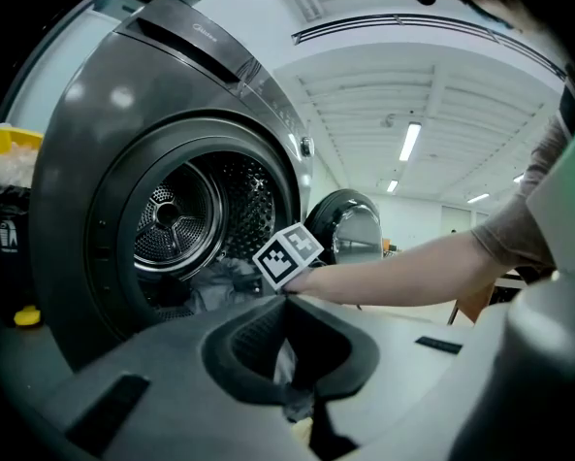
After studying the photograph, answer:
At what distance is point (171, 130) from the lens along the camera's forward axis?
4.77 inches

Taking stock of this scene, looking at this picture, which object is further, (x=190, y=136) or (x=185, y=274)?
(x=185, y=274)

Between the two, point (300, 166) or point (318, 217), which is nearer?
point (300, 166)

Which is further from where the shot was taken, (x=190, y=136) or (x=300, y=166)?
(x=300, y=166)

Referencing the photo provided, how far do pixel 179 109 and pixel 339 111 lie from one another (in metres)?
2.885

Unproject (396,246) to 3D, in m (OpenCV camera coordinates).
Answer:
(3.927, 0.584, 4.646)

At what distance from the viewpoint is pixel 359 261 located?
1.671 feet

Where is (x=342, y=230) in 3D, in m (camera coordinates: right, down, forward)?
(0.179, 0.001, 0.460)

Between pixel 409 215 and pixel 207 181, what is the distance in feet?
20.002

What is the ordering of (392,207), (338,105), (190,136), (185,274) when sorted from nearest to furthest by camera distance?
(190,136)
(185,274)
(338,105)
(392,207)

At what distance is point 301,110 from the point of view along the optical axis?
1.917 meters

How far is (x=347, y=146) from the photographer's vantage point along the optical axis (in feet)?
9.994

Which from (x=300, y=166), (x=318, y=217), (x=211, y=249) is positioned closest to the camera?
(x=300, y=166)

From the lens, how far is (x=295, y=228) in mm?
242

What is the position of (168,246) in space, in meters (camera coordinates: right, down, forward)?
(-0.500, 0.069, 0.511)

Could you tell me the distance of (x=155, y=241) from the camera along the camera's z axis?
0.461 m

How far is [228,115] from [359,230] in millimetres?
513

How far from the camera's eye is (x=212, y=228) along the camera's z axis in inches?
26.43

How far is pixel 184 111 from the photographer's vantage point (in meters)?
0.117

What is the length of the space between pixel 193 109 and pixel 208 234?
626 mm

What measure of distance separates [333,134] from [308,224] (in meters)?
3.204

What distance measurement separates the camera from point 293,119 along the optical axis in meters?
0.318

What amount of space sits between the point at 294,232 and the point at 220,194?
1.851 ft
